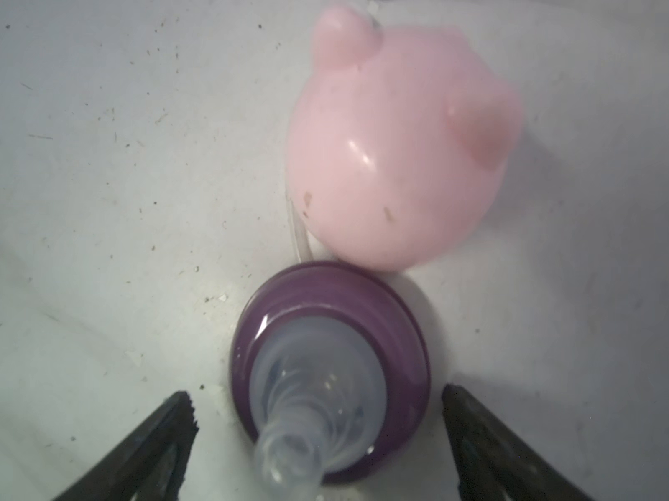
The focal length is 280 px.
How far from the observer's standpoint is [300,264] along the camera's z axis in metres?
0.10

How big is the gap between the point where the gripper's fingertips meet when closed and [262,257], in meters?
0.06

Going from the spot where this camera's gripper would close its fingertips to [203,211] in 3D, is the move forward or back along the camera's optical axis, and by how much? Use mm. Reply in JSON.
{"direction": "forward", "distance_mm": 22}

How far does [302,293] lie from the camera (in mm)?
87

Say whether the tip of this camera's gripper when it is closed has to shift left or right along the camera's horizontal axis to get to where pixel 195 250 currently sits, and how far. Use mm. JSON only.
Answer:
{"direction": "left", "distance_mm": 54}

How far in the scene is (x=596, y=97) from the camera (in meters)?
0.10

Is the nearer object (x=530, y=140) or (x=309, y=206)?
(x=309, y=206)

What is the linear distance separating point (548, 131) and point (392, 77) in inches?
2.96

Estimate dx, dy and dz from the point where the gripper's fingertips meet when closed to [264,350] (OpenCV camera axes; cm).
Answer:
(-1.6, -2.0, -1.0)

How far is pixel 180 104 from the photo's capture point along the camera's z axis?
12.5 cm

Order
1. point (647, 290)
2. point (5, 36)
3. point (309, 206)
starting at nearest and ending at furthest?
point (309, 206)
point (647, 290)
point (5, 36)

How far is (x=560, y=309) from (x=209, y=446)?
0.14m

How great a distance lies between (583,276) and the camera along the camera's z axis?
0.328 ft

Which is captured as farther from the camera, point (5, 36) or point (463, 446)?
point (5, 36)

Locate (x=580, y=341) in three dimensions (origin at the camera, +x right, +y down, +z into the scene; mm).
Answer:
(80, 28, 99)

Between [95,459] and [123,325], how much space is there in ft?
0.18

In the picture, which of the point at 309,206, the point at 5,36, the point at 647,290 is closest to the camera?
the point at 309,206

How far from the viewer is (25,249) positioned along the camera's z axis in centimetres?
13.0

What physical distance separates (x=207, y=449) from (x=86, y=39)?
19.7cm

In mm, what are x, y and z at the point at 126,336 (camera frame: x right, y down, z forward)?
(-92, 35, 119)

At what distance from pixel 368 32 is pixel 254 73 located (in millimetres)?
78

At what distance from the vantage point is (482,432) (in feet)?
0.25

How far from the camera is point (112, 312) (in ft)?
0.40

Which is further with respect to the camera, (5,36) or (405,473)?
(5,36)

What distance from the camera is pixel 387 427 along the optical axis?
8.3cm

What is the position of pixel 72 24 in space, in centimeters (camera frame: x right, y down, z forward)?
(-14.2, -11.3, 13.9)

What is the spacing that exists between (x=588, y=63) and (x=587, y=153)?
31 millimetres
